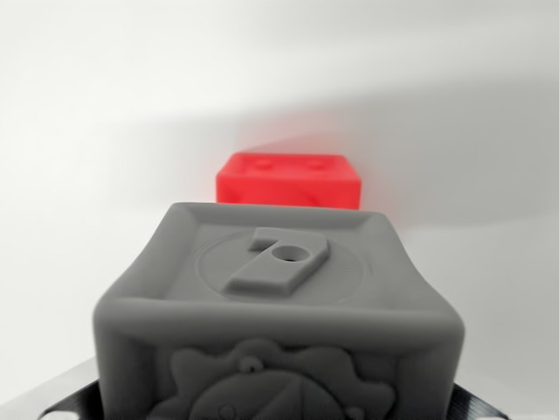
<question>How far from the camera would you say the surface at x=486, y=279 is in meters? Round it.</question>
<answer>0.23</answer>
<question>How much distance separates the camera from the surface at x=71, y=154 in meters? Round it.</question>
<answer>0.21</answer>
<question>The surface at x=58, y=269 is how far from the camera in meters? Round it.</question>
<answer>0.23</answer>
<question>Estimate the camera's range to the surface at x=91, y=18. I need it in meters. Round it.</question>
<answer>0.19</answer>
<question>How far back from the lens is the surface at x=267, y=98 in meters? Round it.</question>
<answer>0.20</answer>
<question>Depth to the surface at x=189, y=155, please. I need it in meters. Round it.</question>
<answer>0.21</answer>
